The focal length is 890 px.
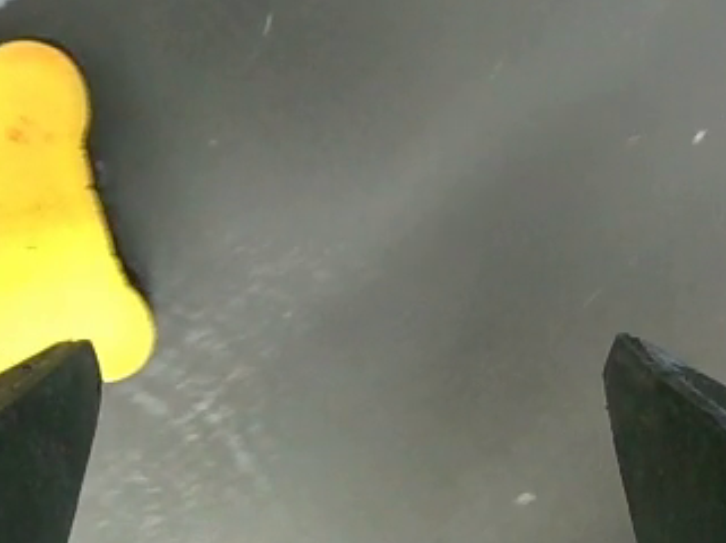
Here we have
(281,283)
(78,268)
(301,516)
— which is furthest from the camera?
(301,516)

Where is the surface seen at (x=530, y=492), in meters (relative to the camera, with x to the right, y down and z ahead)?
(0.046, 0.060, 0.245)

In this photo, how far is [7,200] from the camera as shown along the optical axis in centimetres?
17.1

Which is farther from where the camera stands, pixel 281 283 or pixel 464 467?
pixel 464 467

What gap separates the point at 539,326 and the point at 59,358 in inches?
5.18

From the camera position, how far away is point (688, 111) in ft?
0.723

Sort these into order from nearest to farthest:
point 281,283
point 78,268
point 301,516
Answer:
point 78,268 → point 281,283 → point 301,516

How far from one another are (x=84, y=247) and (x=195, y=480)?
7.2 centimetres

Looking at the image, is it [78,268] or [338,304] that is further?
[338,304]

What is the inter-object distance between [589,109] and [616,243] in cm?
3.6

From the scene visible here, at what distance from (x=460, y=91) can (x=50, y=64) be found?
0.091m

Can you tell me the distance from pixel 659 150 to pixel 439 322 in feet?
0.229

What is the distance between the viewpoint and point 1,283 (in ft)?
0.574

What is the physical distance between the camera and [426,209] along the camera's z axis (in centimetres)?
21.2

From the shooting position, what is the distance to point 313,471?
0.227 metres

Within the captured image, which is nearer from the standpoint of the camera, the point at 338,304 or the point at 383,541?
the point at 338,304

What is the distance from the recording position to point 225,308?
20.7 cm

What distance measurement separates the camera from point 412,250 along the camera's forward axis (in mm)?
214

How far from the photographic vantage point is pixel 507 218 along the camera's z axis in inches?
8.56

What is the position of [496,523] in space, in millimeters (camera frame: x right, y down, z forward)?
(37, 69, 245)

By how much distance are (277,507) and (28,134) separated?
0.113 meters

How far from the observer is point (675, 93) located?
21.8cm

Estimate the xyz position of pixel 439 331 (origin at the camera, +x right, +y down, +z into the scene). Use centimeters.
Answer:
(1.9, 1.5, 22.3)
